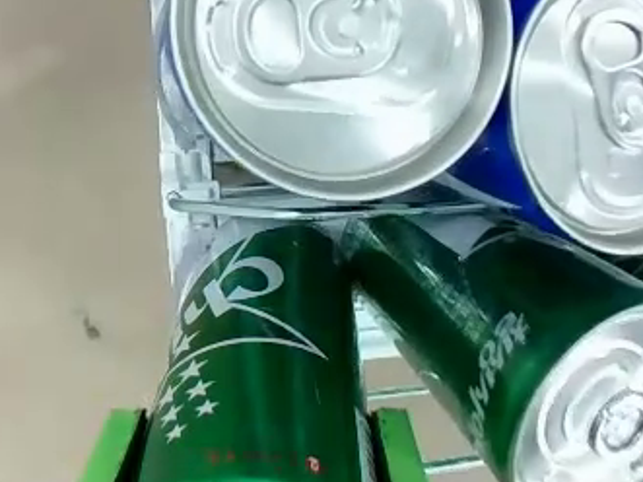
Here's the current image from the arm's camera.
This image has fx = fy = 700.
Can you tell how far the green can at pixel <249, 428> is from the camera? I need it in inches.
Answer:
around 4.4 in
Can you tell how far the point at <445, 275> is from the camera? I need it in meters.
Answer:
around 0.166 m
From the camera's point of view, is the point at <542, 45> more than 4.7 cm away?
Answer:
yes
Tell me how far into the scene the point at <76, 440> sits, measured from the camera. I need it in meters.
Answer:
around 0.251 m
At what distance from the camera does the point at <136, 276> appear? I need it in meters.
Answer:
around 0.242 m
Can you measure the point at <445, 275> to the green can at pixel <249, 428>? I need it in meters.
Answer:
around 0.072 m
